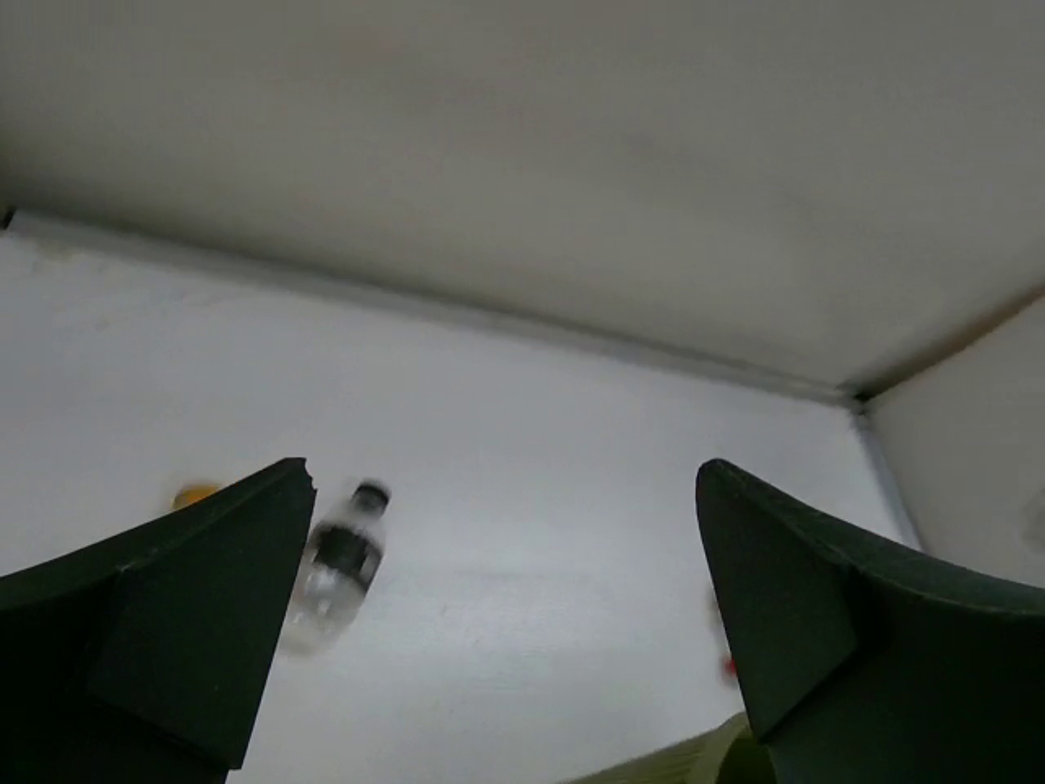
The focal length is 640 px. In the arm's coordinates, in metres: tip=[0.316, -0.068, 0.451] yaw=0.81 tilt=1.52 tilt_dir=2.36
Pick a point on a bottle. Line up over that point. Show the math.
Bottle: at (343, 554)
Where the gripper would land: (297, 740)
Offset right in the image: about 0.005 m
Offset up in the image: about 0.126 m
Image right, in the arm's axes = (cos(yaw), sin(yaw)) = (cos(0.81), sin(0.81)) = (0.689, 0.724)
Image up, in the arm's axes = (-sin(yaw), cos(yaw)) = (-0.724, 0.689)
Move = offset right * image right + offset up * image up = 0.005 * (0.689, 0.724) + 0.126 * (-0.724, 0.689) = (-0.088, 0.090) m
New position = tip + move = (0.316, -0.068) + (-0.088, 0.090) = (0.228, 0.022) m
Distance to move = sqrt((-0.088)^2 + 0.090^2) = 0.126 m
Lined up already (within 0.02 m)? 0.126 >= 0.02, so no
